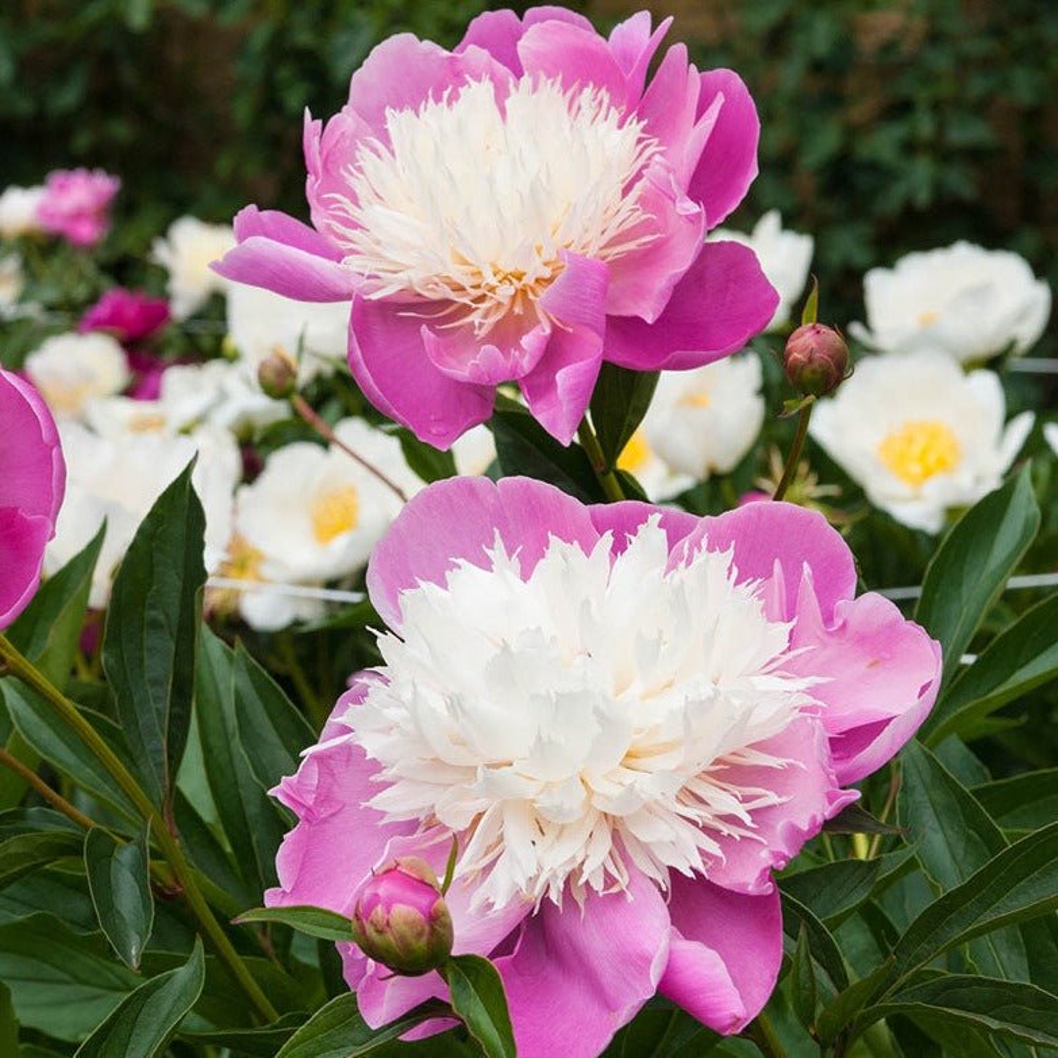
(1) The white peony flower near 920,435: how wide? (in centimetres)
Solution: 10.2 centimetres
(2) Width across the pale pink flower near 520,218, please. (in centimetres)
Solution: 16.0 centimetres
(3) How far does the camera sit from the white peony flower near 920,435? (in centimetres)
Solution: 123.2 centimetres
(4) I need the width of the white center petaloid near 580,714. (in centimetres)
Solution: 11.6 centimetres
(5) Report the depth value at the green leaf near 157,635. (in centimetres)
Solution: 80.4 centimetres
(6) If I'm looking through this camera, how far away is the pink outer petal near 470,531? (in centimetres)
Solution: 71.1 centimetres
